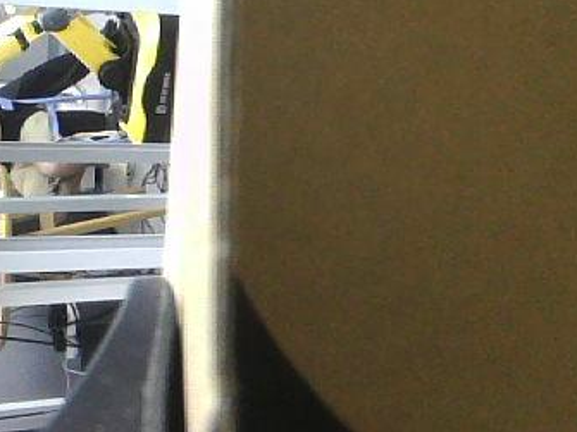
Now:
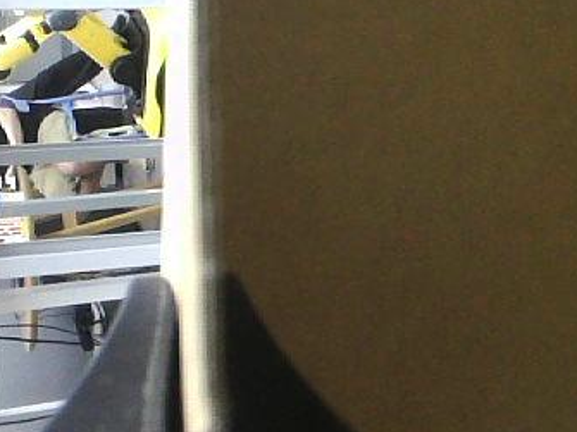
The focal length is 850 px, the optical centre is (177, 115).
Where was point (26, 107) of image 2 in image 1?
[10, 106]
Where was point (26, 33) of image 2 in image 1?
[17, 31]
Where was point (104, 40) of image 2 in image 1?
[93, 43]
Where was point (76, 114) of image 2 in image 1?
[59, 116]
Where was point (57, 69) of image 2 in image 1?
[43, 70]
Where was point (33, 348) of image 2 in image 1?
[3, 346]
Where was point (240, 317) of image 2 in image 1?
on the gripper
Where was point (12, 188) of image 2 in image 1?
out of view
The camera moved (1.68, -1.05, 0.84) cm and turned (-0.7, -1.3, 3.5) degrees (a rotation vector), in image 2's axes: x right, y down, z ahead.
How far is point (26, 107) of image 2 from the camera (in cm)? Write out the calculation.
Match in image 1: (10, 106)
Lens distortion: small
Without the rotation = (10, 106) rotated by (0.7, 1.3, -3.5) degrees = (29, 105)
Disparity in x = 29 - 26 = 3 px, too small to triangulate
Depth by eye ≈ 362.3 cm
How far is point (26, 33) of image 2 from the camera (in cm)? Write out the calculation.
Match in image 1: (17, 31)
Lens distortion: small
Without the rotation = (17, 31) rotated by (0.7, 1.3, -3.5) degrees = (32, 30)
Disparity in x = 32 - 26 = 6 px, too small to triangulate
Depth by eye ≈ 304.7 cm
